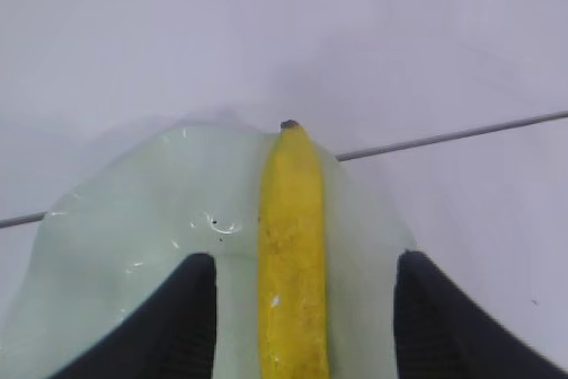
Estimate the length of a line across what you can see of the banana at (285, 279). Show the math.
Physical span ≈ 3.7 cm
Edge pixels: (258, 281), (326, 277)
Span in pixels = √((326 - 258)² + (281 - 277)²) = 68 px
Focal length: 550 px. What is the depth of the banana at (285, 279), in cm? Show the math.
Distance from the camera = focal length × physical span / span in pixels = 550 × 3.7 / 68 = 29.9 cm
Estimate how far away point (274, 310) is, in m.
0.297
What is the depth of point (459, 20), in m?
0.422
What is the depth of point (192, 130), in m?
0.324
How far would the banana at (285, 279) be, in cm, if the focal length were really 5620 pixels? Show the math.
Distance from the camera = focal length × physical span / span in pixels = 5620 × 3.7 / 68 = 305.8 cm
